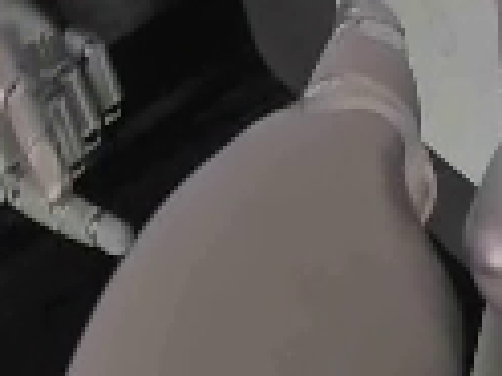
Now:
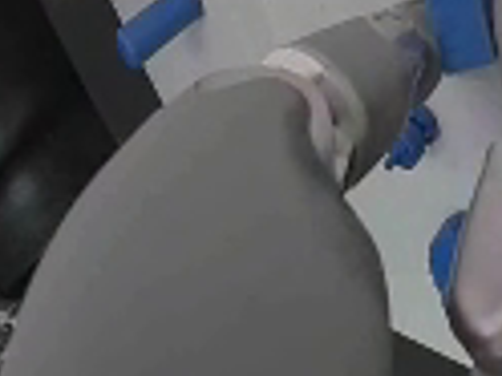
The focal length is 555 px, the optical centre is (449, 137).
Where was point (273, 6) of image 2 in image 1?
out of view
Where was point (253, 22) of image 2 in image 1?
out of view
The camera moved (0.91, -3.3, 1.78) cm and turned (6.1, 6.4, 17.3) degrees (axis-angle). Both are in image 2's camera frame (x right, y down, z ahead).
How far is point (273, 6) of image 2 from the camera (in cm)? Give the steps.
In image 1: out of view, so can't triangulate
Estimated depth ≈ 20.2 cm
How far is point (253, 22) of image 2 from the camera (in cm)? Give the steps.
In image 1: out of view, so can't triangulate
Estimated depth ≈ 20.8 cm
